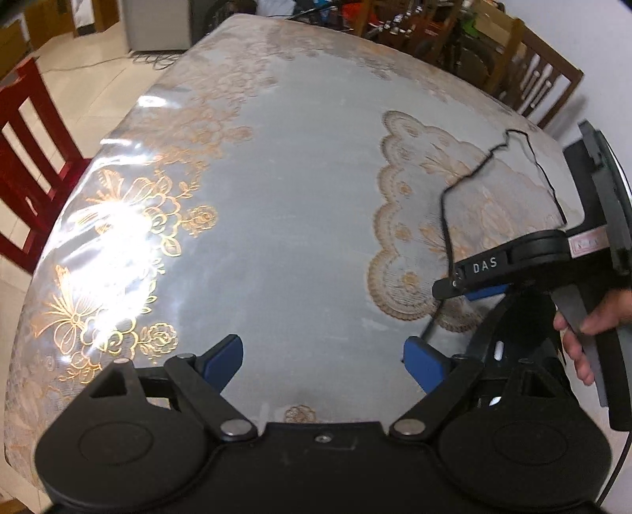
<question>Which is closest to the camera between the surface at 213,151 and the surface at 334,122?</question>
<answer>the surface at 213,151</answer>
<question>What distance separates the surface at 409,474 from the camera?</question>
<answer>44 millimeters</answer>
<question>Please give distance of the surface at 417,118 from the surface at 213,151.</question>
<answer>291 millimeters</answer>
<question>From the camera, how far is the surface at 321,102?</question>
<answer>342 millimeters</answer>
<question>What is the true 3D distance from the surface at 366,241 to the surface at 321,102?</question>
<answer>208 millimeters</answer>
